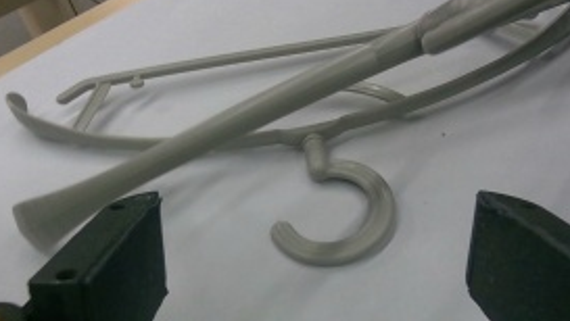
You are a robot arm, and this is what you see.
**What's the as-the-crow-flies distance from the open hook at [381, 211] to point [191, 99] (millimeters)?**
approx. 175 millimetres

**What's the as-the-crow-flies distance from point [506, 249] to point [140, 282] (millimeters)?**
approx. 72 millimetres

**What's the as-the-crow-flies distance from point [224, 274] to point [345, 192] (millimeters)?**
approx. 78 millimetres

**What's the as-the-crow-flies distance from point [191, 76] to point [28, 19] (millimeters)?**
approx. 1898 millimetres

